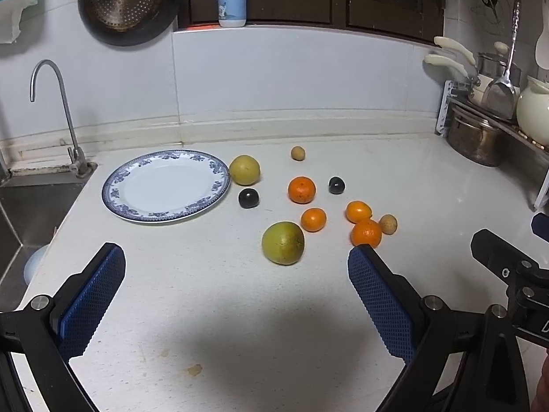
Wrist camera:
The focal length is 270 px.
1. Tap the green fruit at (282, 242) on its left side, camera view. Does the green fruit at (282, 242) end up farther or closer, relative to the faucet at (81, 168)?
farther
2. If the green fruit at (282, 242) tows the faucet at (81, 168) behind it, which way is the pair heading in the image, right or left?
right
3. Suppose a person claims the green fruit at (282, 242) is closer to the lens than the faucet at (81, 168). Is that person right or wrong?
right
4. If an editor dragged the two together until they overlapped, respecting occlusion by depth, which of the faucet at (81, 168) or the green fruit at (282, 242) would stay fully visible?
the green fruit
5. If the wrist turned the camera toward the blue-and-white plate at (172, 184), would it be turning right or left?
left
6. If paint floods the photo upward from the bottom, does the green fruit at (282, 242) stay clear of it longer than the faucet at (81, 168)?
no
